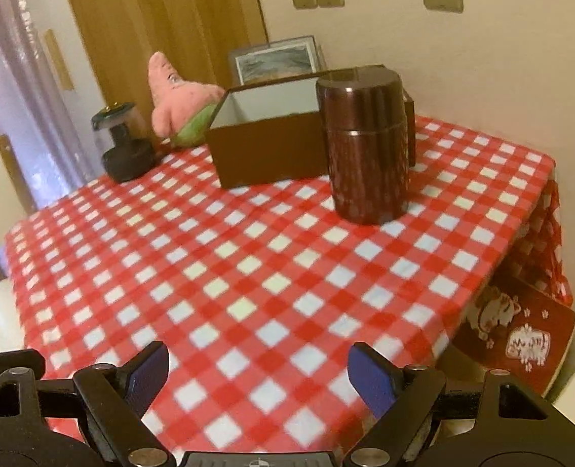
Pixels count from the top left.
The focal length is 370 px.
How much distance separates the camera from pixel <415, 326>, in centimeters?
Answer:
36
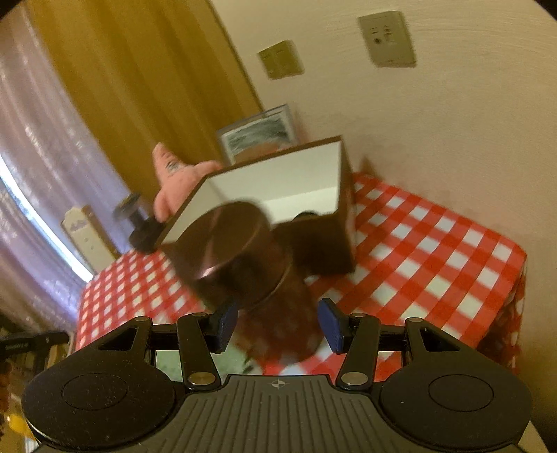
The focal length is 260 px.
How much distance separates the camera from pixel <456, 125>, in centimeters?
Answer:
28
